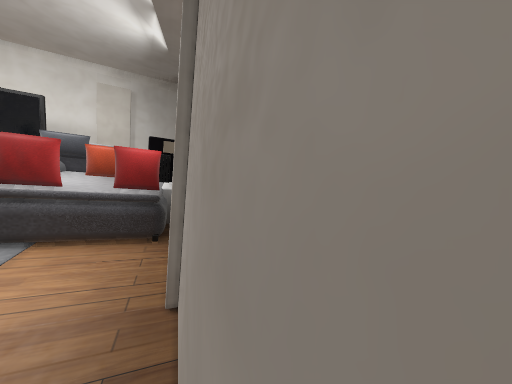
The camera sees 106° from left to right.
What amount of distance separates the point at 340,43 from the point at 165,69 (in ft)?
16.883

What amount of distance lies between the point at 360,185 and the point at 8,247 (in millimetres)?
2778

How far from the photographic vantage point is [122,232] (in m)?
2.012

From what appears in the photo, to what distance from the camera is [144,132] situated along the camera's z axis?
15.843 feet

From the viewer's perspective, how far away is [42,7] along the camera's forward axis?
8.519 ft

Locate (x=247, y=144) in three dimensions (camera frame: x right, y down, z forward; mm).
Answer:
(-8, -43, 175)

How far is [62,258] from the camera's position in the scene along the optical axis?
1650 millimetres

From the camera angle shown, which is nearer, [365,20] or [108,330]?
[365,20]

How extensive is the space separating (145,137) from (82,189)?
3.347 metres

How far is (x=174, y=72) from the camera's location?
13.751 feet

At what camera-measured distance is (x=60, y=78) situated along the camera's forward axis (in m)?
4.087

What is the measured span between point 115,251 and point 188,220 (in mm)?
1549

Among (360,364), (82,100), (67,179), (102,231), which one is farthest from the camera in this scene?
(82,100)

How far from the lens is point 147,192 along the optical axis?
7.215 feet

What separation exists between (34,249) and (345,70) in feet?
8.770

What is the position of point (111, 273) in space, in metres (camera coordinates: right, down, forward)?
(-1.157, 0.652, 1.539)

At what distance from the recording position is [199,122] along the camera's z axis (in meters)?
0.617

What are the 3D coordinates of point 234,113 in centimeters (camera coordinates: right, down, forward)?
(-2.5, -9.1, 22.4)

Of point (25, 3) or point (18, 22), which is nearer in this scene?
point (25, 3)

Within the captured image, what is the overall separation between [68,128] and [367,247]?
6.139 meters

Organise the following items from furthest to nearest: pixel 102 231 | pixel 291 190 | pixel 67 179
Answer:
pixel 67 179
pixel 102 231
pixel 291 190

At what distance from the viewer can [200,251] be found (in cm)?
42.6

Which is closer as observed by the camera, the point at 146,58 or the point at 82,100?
the point at 146,58
